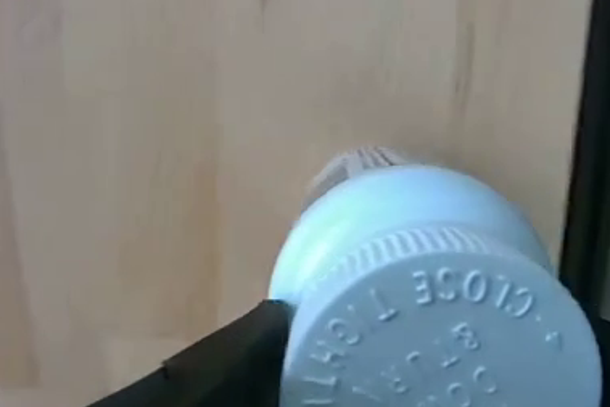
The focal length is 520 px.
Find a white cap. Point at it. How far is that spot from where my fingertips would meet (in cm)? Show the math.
Where the fingertips would meet: at (430, 328), depth ~ 11.0 cm
White cap: at (440, 378), depth ~ 8.2 cm
Ahead = object depth - fingertip depth = 8.2 - 11.0 = -2.8 cm
Right of the fingertips ~ -0.1 cm
Down from the fingertips ~ 0.3 cm
Straight-line distance = sqrt(ahead**2 + right**2 + down**2) = sqrt((-2.8)**2 + (-0.1)**2 + 0.3**2) = 2.8 cm
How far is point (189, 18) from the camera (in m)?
0.184
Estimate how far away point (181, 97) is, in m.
0.189
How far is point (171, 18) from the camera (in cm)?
18.4
